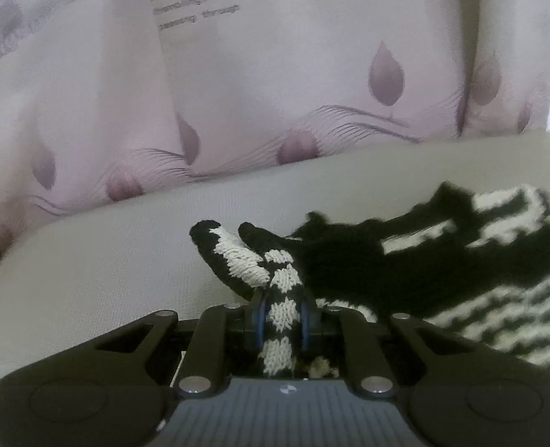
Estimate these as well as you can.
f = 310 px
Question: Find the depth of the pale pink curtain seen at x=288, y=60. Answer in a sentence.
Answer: Relative to the camera, the pale pink curtain seen at x=288, y=60 sits at a depth of 32.9 centimeters.

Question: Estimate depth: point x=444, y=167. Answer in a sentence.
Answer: From where the picture was taken, point x=444, y=167 is about 36.7 centimeters away.

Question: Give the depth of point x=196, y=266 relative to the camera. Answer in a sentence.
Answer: From where the picture was taken, point x=196, y=266 is about 29.3 centimeters away.

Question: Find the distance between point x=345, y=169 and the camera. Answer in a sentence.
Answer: Point x=345, y=169 appears at a camera distance of 39.0 centimeters.

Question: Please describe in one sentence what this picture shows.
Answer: The picture shows a black gripper at a bunched black-and-white striped fabric item on a plain greyish surface, with pale fabric bearing a pinkish petal-like pattern behind it.

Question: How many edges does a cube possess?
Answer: Twelve edges

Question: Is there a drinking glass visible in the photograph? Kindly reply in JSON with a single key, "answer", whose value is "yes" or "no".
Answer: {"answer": "no"}

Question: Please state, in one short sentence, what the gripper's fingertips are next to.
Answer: The gripper's fingertips are next to a black-and-white striped fabric item.

